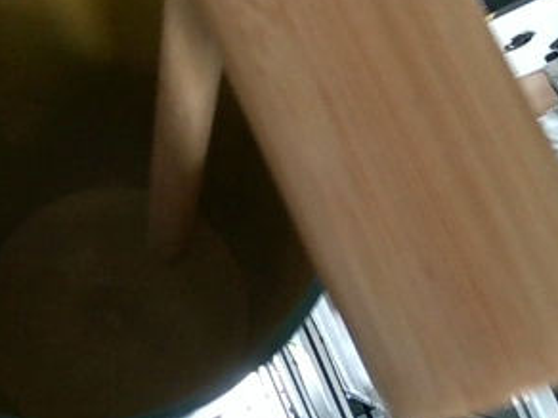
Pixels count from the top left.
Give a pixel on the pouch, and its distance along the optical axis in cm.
Pouch not visible

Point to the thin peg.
[186, 119]

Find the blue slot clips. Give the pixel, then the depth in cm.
Not in view

